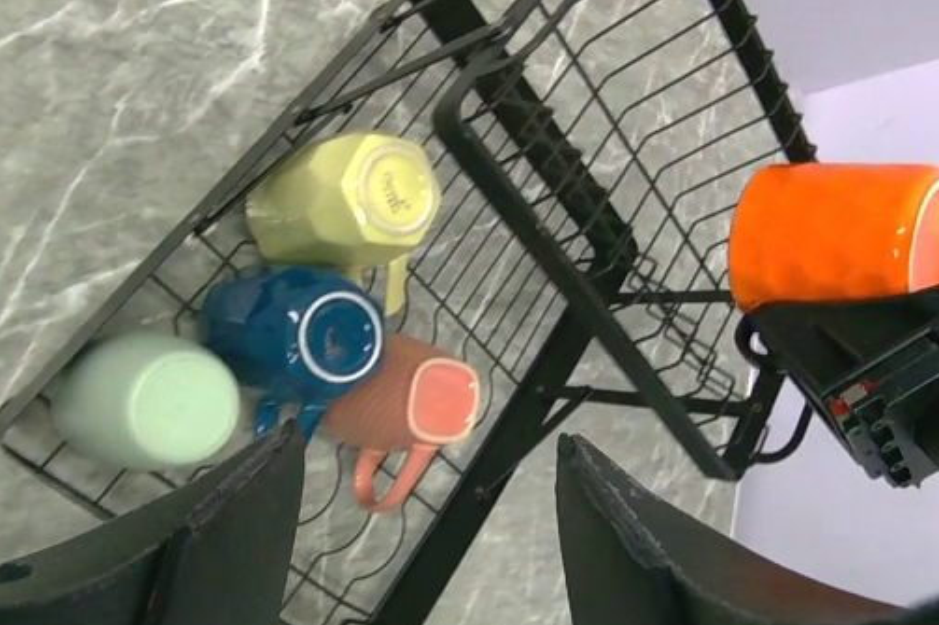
Aligning the TCP with the green cup at (148, 400) requires a shift to the left.
The horizontal offset in the image from the tool tip to the orange cup at (820, 232) is 18.1 cm right.
In the photo, the blue cup at (297, 331) is found to the left of the gripper.
To be level with the salmon mug at (417, 405), the gripper must still advance 16.3 cm.
Aligning the TCP with the salmon mug at (417, 405) requires a shift to the left.
